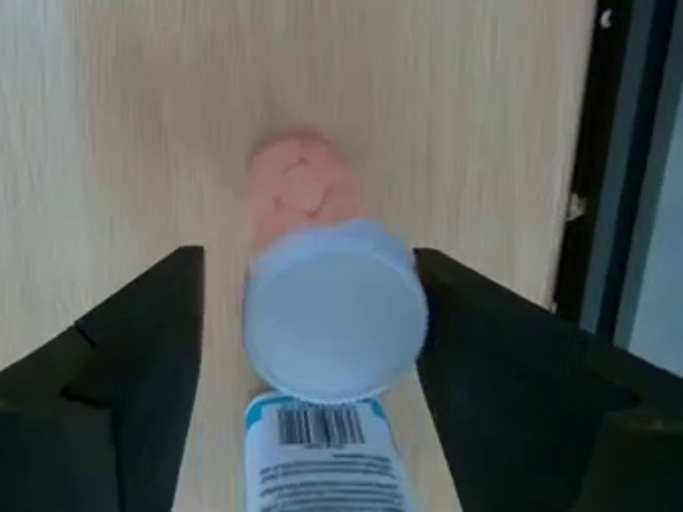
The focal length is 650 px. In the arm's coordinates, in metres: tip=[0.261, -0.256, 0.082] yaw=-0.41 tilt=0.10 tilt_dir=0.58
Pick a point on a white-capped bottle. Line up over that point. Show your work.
White-capped bottle: pixel (333, 317)
Going straight down, the gripper lands at: (309, 280)
Error right in the picture: about 0.001 m
Error up in the picture: about 0.003 m
Picture right, in the arm's axes = (cos(yaw), sin(yaw)) = (cos(-0.41), sin(-0.41)) = (0.917, -0.399)
Picture up, in the arm's axes = (-sin(yaw), cos(yaw)) = (0.399, 0.917)
Move = error right * picture right + error up * picture up = 0.001 * (0.917, -0.399) + 0.003 * (0.399, 0.917) = (0.002, 0.002) m
Goal = tip + move = (0.261, -0.256) + (0.002, 0.002) = (0.263, -0.254) m
Distance to move = sqrt(0.002^2 + 0.002^2) = 0.003 m
Lined up already (within 0.02 m)? 0.003 < 0.02, so yes
